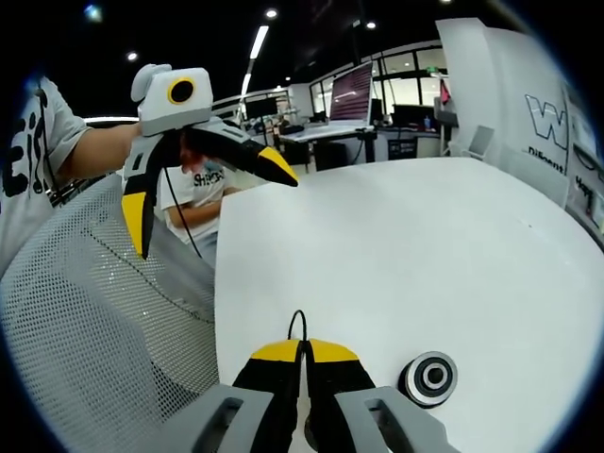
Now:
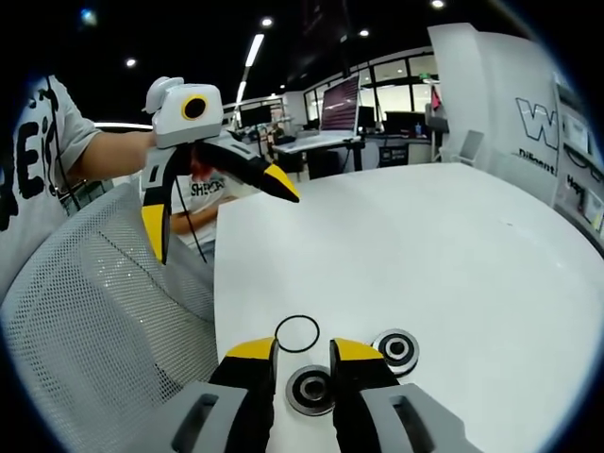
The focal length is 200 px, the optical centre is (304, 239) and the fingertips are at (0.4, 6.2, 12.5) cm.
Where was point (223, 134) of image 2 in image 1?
[213, 119]
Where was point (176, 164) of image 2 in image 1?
[164, 152]
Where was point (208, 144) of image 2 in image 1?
[197, 130]
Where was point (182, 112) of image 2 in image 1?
[168, 96]
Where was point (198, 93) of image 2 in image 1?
[185, 76]
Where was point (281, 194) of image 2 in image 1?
[279, 179]
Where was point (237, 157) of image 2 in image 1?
[229, 141]
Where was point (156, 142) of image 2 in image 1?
[141, 131]
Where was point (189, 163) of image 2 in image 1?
[178, 152]
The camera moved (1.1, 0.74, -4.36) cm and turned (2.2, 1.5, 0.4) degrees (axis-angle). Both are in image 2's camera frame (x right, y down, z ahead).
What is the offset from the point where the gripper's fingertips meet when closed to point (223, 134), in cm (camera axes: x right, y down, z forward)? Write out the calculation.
Same point in image 1: (213, 119)
Lens distortion: too large to triangulate
Depth ≈ 19.6 cm
Right of the camera ≈ -9.4 cm
Down from the camera ≈ -12.3 cm
Offset = (right, down, depth) - fingertips = (-9.4, -12.3, 19.6) - (0.4, 6.2, 12.5) = (-9.8, -18.5, 7.1) cm
Between the fingers? no
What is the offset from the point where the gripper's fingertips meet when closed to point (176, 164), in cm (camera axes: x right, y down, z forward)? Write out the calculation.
Same point in image 1: (164, 152)
Lens distortion: too large to triangulate
Depth ≈ 17.8 cm
Right of the camera ≈ -14.1 cm
Down from the camera ≈ -8.3 cm
Offset = (right, down, depth) - fingertips = (-14.1, -8.3, 17.8) - (0.4, 6.2, 12.5) = (-14.5, -14.5, 5.3) cm
Between the fingers? no
